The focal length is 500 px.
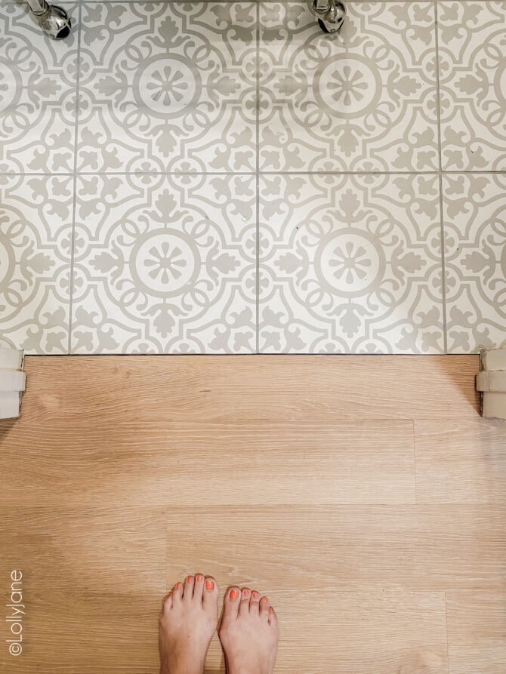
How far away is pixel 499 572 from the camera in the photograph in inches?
38.6

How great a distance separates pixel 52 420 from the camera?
3.30ft

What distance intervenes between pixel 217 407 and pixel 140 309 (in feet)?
0.83

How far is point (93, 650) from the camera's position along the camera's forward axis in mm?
969

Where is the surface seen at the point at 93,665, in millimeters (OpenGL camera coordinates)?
(-311, -639, -968)

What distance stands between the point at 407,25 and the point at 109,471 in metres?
1.12

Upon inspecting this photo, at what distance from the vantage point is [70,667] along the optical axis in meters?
0.97

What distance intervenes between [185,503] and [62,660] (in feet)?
1.26

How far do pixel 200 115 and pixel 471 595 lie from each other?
3.66ft

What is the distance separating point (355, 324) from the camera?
1016 millimetres

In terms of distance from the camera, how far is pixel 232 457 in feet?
3.25

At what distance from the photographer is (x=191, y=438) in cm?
99

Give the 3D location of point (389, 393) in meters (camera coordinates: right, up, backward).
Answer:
(0.27, -0.11, -1.00)

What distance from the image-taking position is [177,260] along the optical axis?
1.03m

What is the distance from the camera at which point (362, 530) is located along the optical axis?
0.98 meters

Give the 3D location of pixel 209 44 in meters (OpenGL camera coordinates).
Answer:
(-0.09, 0.62, -1.05)

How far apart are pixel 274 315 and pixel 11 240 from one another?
567 millimetres

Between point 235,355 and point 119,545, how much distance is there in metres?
0.44
